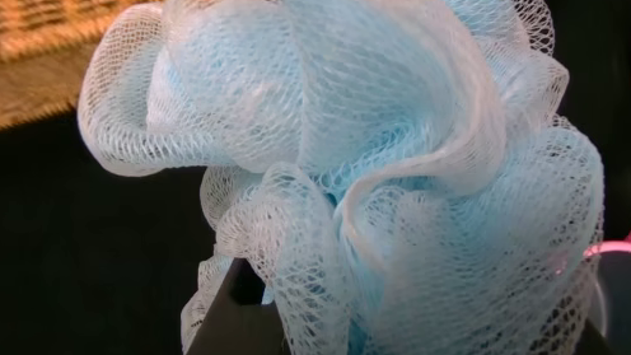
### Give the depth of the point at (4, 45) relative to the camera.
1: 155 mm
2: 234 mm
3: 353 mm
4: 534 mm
1: 155 mm

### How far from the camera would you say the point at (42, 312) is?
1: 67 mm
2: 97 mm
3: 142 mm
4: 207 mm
4: 207 mm

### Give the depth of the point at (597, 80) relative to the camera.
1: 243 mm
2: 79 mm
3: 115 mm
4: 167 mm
1: 243 mm

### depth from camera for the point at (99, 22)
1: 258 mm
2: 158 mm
2: 158 mm

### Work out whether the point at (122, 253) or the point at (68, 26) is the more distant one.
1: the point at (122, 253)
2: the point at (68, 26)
1: the point at (122, 253)

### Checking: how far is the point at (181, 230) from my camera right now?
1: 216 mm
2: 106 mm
1: 216 mm

